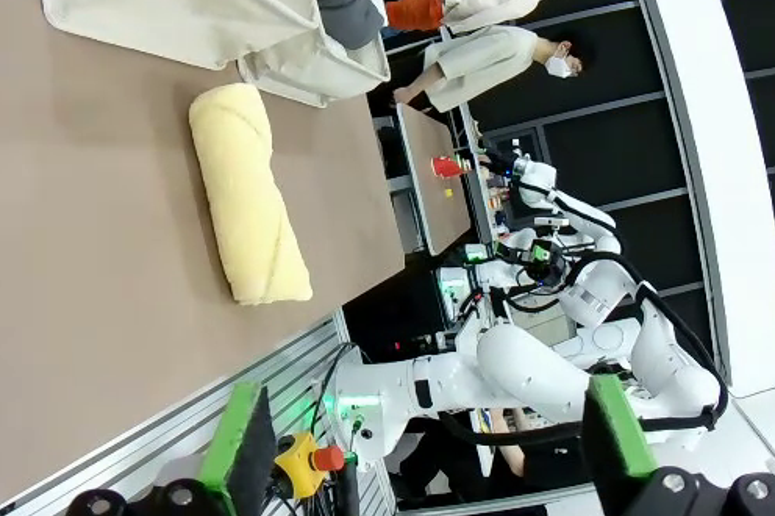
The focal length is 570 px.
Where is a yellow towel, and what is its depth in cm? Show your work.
Position in the image: (232, 136)
Endpoints: (217, 88), (273, 301)
Size in pixels = sqrt((273 - 217)^2 + (301 - 88)^2) = 220 px
Real size: about 20.9 cm
Distance from the camera = focal length * real size / size in pixels = 570 * 20.9 / 220 = 54.1 cm
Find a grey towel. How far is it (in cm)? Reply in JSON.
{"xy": [350, 16], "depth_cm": 74.7}
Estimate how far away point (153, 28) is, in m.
0.432
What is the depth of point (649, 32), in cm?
444.8
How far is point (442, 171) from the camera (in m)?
2.490
